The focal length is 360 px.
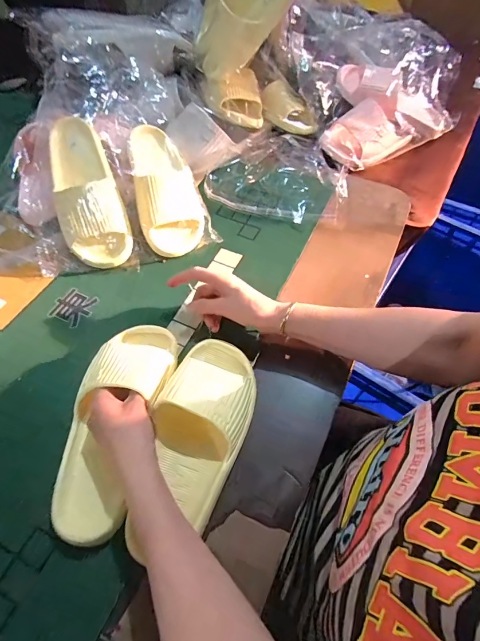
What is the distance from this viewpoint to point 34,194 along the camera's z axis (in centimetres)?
60.0

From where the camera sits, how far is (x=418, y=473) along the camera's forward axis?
252 millimetres

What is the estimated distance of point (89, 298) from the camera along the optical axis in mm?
552

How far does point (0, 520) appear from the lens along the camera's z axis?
393mm

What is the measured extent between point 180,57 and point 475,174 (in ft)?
3.030

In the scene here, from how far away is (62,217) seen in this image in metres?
0.548

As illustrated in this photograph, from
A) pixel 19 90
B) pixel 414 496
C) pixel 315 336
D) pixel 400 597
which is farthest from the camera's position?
pixel 19 90

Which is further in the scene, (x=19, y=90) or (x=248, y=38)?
(x=19, y=90)

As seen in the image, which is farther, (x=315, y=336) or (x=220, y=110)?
(x=220, y=110)

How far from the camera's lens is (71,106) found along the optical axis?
2.055ft

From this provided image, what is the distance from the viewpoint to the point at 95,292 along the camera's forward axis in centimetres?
56.0

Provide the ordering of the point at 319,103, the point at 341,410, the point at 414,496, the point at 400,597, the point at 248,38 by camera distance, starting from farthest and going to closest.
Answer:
1. the point at 319,103
2. the point at 248,38
3. the point at 341,410
4. the point at 414,496
5. the point at 400,597

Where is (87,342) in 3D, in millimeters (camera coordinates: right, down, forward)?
(-221, 31, 519)

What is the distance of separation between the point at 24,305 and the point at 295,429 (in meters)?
0.436

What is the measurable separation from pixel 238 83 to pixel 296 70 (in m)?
0.118

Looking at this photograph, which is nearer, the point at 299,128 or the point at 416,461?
the point at 416,461

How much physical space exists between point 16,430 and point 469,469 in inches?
19.10

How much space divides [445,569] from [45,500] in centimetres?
40.6

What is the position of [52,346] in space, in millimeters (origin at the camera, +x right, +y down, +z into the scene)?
(-266, 37, 510)

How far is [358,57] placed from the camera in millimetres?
815

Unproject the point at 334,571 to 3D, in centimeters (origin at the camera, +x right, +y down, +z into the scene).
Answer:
(7.2, 19.3, 27.5)

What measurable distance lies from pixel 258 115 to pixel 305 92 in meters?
0.102

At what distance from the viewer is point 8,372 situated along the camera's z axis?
487 millimetres
